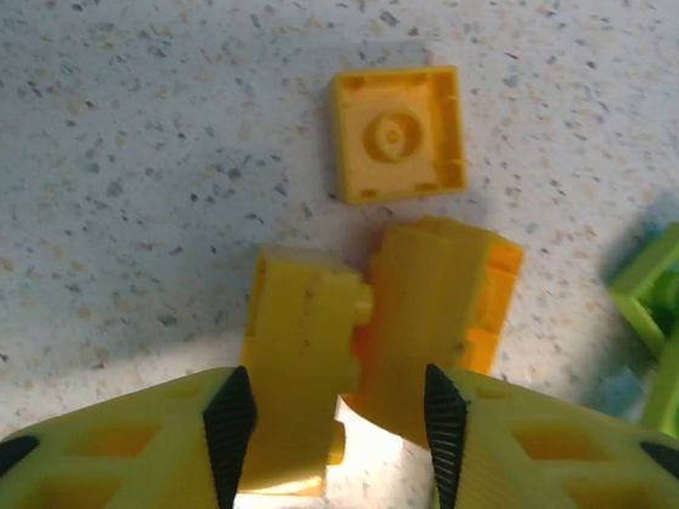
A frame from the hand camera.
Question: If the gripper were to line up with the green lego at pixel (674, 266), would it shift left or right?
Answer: right

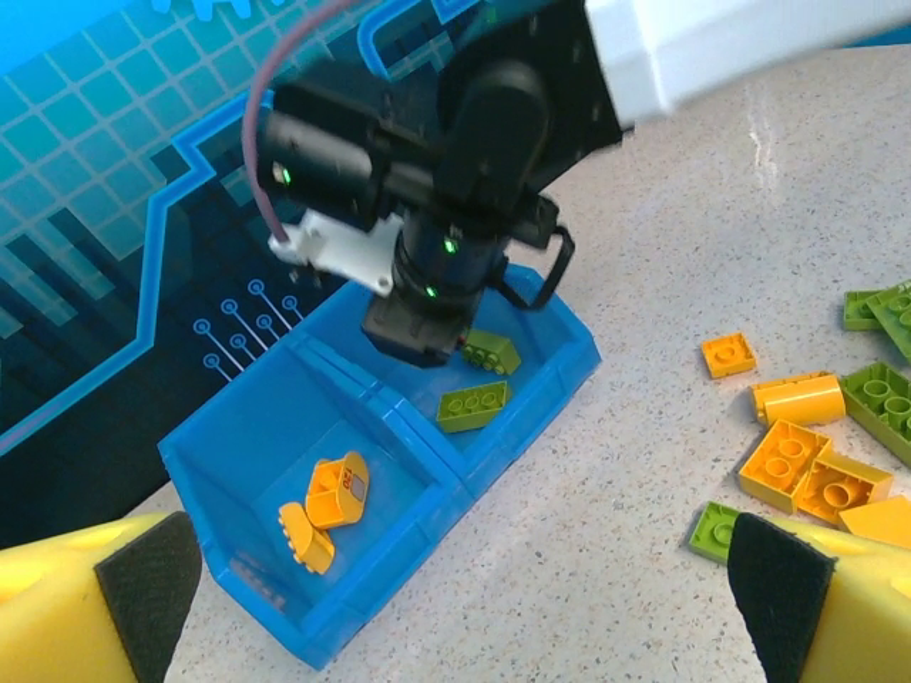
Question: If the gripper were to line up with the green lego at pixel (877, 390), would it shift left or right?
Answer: right

